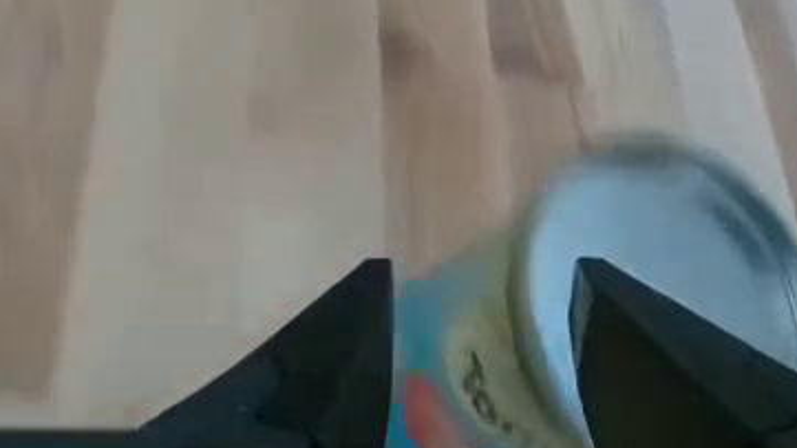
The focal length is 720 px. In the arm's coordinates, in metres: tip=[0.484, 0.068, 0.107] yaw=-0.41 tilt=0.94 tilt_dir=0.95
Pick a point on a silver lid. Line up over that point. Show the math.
Silver lid: pixel (650, 208)
Going straight down, the gripper lands at: (353, 430)
Gap right in the image: about 0.035 m
Gap up in the image: about 0.023 m
Image right, in the arm's axes = (cos(yaw), sin(yaw)) = (cos(-0.41), sin(-0.41)) = (0.917, -0.399)
Image up, in the arm's axes = (-sin(yaw), cos(yaw)) = (0.399, 0.917)
Move = gap right * image right + gap up * image up = 0.035 * (0.917, -0.399) + 0.023 * (0.399, 0.917) = (0.041, 0.007) m
Goal = tip + move = (0.484, 0.068) + (0.041, 0.007) = (0.525, 0.075) m
Distance to move = sqrt(0.041^2 + 0.007^2) = 0.042 m
Already lined up (within 0.02 m)? 0.042 >= 0.02, so no
